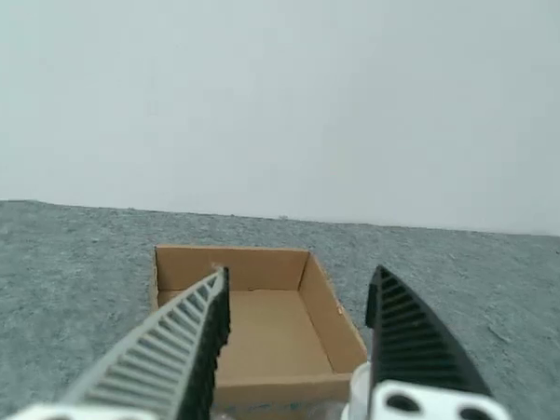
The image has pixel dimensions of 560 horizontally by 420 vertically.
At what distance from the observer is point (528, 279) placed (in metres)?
0.65

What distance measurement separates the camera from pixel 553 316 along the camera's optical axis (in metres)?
0.59

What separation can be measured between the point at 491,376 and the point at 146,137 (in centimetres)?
51.2

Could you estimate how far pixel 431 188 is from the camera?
0.72 m

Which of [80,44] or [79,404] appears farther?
[80,44]

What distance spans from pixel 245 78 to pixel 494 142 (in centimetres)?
42.4

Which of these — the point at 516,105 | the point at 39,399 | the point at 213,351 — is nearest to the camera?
the point at 213,351

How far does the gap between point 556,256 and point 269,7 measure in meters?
0.62

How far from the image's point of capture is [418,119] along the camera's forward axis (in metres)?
0.64

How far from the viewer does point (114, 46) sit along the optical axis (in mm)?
505

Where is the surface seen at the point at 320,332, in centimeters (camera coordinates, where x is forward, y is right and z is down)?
(45.6, 4.4, 13.3)

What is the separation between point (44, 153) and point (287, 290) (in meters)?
0.37

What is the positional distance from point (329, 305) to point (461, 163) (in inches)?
15.69

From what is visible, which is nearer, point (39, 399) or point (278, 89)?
point (39, 399)

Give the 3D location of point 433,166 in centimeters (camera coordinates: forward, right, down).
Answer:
(69.4, 25.3, -7.2)

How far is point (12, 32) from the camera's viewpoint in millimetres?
477

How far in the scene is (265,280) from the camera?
0.50 m

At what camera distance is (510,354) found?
50.8 centimetres

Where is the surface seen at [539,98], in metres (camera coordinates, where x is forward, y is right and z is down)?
(0.662, 0.406, -0.175)

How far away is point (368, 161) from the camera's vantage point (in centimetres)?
66.4

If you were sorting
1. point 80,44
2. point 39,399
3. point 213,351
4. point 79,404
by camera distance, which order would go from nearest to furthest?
point 79,404
point 213,351
point 39,399
point 80,44

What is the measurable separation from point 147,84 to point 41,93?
0.13m

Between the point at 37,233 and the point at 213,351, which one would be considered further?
the point at 37,233
